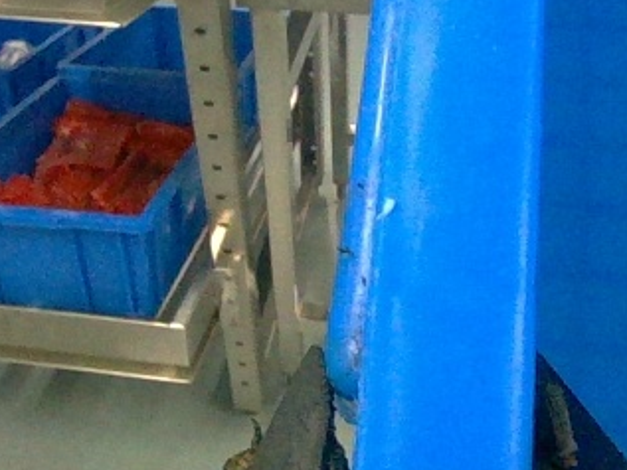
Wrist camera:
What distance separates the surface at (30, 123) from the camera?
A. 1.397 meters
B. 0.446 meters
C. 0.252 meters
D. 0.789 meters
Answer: A.
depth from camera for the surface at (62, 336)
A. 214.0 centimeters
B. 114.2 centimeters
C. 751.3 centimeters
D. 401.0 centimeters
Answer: B.
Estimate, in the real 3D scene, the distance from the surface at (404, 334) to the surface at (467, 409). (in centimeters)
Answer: 0.8 centimeters
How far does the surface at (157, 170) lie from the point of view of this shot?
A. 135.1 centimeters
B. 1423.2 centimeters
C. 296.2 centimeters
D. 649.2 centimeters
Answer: A.
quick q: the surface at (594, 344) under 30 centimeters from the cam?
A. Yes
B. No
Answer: A.
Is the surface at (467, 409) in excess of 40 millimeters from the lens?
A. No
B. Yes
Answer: B.
